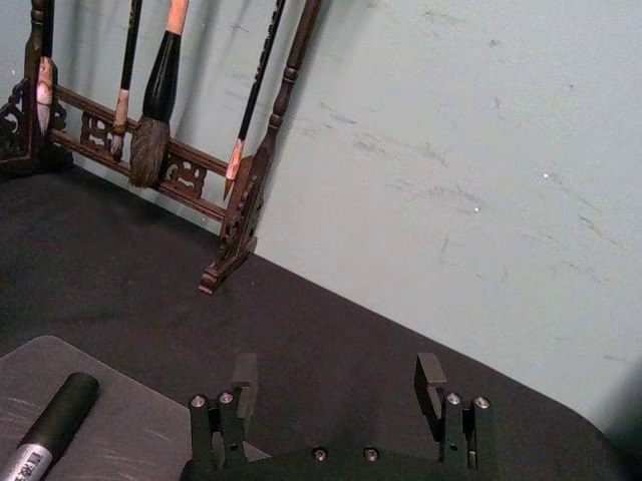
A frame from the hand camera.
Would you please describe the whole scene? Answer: A dark surface stands against a pale, scuffed wall, with a carved wooden rack of hanging brushes at the upper left. A black-capped marker lies on a grey, flat object in the lower left corner. Two black gripper fingers reach in from the bottom edge.
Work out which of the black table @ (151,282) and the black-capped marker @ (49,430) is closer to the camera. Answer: That would be the black-capped marker.
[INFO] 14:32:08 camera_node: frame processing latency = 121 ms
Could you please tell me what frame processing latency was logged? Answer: The logged frame processing latency was 121 ms.
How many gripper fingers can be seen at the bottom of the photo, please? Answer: There are two gripper fingers at the bottom of the photo.
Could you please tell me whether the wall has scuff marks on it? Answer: Yes, the wall has several scuff marks on it.
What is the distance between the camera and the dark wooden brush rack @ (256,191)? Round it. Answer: Estimated at 0.36 m.
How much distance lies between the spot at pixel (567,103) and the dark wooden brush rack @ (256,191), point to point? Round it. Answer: It's about 0.27 m.
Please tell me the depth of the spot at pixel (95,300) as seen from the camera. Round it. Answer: Somewhere near 0.31 m.
